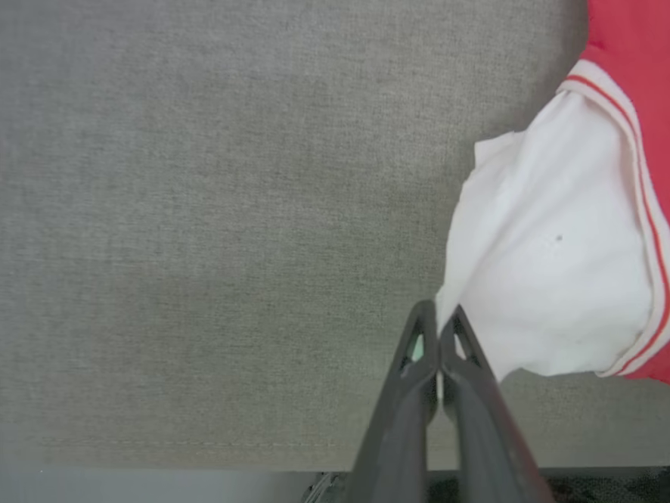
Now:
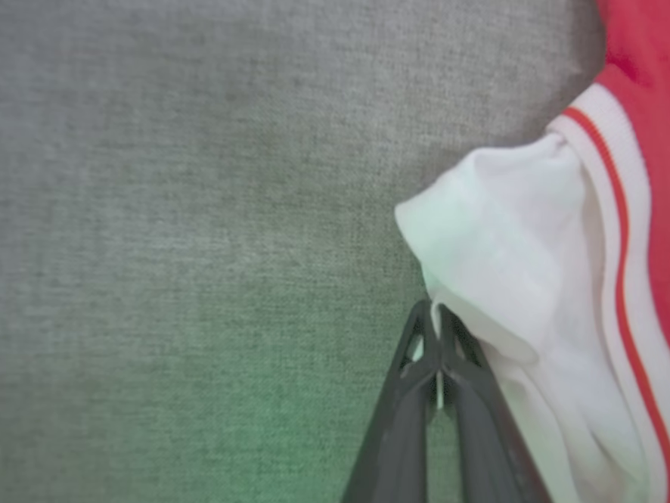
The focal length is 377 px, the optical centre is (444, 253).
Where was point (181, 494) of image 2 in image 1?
[343, 302]
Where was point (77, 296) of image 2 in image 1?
[296, 185]
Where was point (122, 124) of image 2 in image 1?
[322, 94]
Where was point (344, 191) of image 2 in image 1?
[438, 133]
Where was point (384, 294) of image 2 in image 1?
[460, 192]
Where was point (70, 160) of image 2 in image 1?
[295, 113]
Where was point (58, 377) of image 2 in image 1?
[282, 229]
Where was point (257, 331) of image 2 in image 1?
[389, 209]
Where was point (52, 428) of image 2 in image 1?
[276, 258]
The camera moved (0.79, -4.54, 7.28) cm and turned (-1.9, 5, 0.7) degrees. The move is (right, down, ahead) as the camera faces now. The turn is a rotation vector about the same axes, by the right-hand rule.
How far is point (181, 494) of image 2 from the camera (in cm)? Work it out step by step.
Same point in image 1: (343, 302)
Lens distortion: too large to triangulate
Depth ≈ 9.3 cm
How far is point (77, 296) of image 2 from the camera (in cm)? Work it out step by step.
Same point in image 1: (296, 185)
Lens distortion: too large to triangulate
Depth ≈ 8.6 cm
